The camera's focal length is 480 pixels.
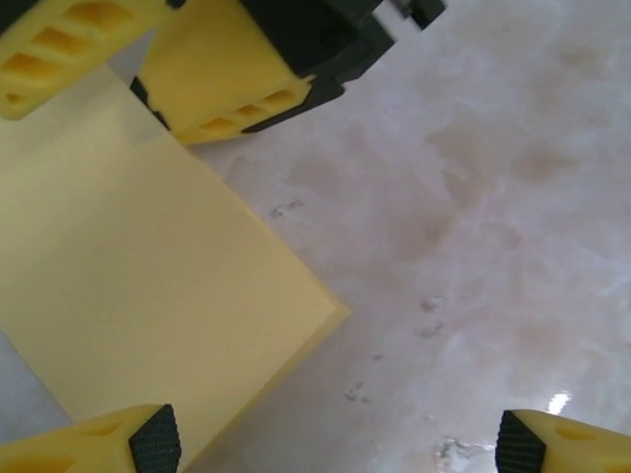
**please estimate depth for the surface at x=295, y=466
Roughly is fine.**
Depth: 17 cm.

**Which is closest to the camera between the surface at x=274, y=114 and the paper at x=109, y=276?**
The surface at x=274, y=114 is closer to the camera.

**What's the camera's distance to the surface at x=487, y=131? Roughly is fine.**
Depth: 22 cm.

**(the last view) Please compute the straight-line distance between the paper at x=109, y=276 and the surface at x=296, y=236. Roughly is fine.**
Just about 7 cm.

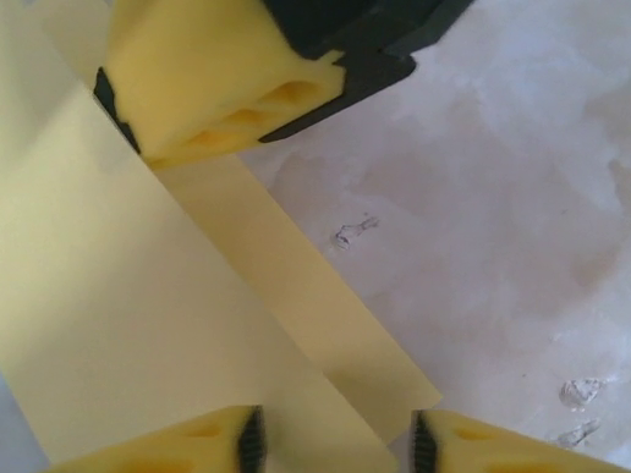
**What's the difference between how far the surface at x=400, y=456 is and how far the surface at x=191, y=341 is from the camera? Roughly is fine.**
2 cm behind.

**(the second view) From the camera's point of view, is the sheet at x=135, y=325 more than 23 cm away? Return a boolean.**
False

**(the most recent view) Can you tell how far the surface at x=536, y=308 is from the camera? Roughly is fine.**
12 cm, roughly.

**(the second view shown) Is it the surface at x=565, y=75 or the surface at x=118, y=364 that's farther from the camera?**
That would be the surface at x=565, y=75.

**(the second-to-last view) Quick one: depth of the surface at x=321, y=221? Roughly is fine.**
I'd say 20 cm.

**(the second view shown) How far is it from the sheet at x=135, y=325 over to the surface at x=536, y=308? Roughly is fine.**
That's roughly 10 cm.

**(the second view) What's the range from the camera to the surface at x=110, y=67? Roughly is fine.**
Its depth is about 10 cm.

